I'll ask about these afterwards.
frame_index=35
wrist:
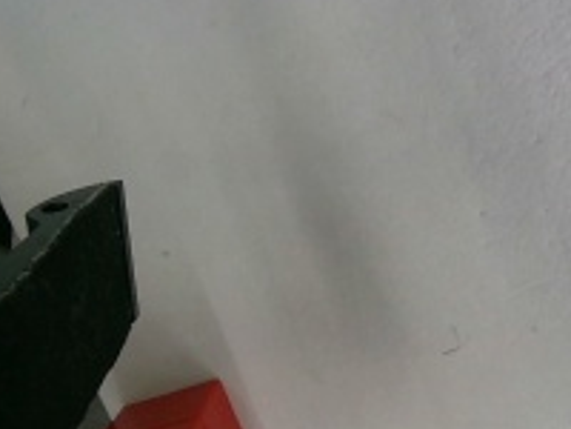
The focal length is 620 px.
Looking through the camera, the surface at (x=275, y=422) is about 6.9 inches away.
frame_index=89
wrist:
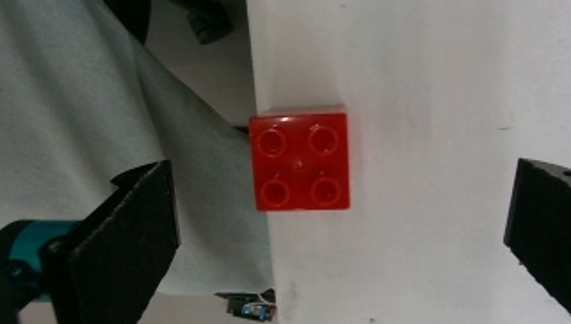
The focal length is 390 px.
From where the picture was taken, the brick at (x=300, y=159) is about 4.9 inches away.
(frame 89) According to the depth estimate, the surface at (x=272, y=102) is 6.2 inches from the camera.
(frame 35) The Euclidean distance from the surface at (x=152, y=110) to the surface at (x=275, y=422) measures 3.6 inches.
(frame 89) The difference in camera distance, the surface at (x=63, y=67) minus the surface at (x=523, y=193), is 6.6 inches.
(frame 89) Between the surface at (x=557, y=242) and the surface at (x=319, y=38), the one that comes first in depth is the surface at (x=557, y=242).
